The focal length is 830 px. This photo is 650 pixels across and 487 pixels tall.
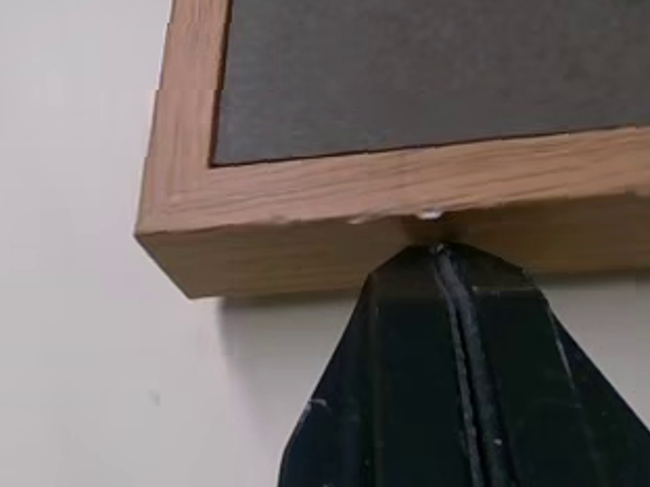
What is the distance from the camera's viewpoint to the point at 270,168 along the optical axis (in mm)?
101

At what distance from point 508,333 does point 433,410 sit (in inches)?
0.44

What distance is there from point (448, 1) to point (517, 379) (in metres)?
0.061

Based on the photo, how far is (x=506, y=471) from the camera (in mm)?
61

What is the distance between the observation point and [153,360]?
11.8cm

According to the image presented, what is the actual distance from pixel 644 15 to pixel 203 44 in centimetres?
5.9

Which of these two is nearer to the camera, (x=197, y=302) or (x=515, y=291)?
(x=515, y=291)

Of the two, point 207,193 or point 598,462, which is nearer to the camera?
point 598,462

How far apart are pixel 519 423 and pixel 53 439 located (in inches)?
2.92

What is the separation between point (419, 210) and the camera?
9.3 centimetres

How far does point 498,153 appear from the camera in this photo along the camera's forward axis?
0.095m

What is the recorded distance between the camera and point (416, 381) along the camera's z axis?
68 millimetres

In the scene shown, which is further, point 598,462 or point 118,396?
point 118,396

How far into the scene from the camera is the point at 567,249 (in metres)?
0.099

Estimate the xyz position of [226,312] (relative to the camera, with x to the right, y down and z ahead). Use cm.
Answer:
(-1.4, 1.0, 11.8)

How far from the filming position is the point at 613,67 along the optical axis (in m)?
0.100

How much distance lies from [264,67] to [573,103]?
0.133 feet

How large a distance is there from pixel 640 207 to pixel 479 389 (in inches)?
1.55

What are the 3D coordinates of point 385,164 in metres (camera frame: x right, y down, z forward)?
(0.007, -0.009, 0.097)

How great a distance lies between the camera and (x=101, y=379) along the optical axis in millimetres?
118

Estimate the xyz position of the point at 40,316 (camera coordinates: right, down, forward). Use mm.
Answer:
(-42, 11, 124)
